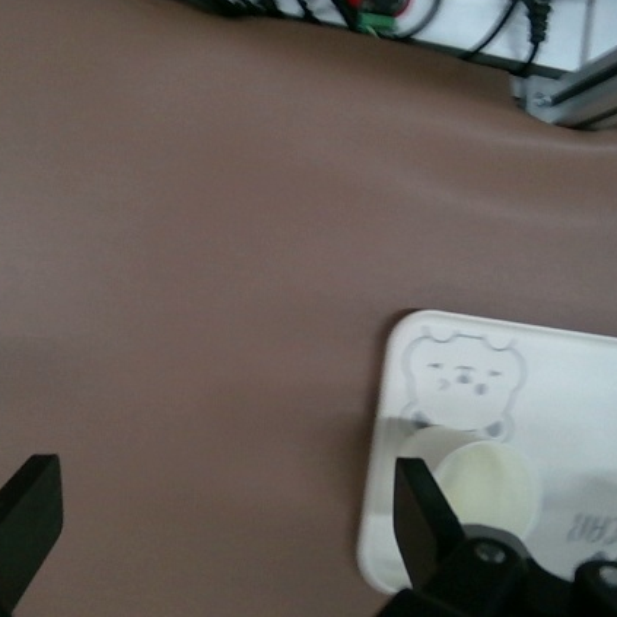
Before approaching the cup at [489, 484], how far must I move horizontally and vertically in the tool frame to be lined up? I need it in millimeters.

Right: 182 millimeters and down: 121 millimeters

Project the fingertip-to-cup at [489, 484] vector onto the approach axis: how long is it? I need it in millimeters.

Approx. 253 millimeters

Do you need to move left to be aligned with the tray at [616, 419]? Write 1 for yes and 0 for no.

0

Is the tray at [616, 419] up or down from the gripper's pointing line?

Down

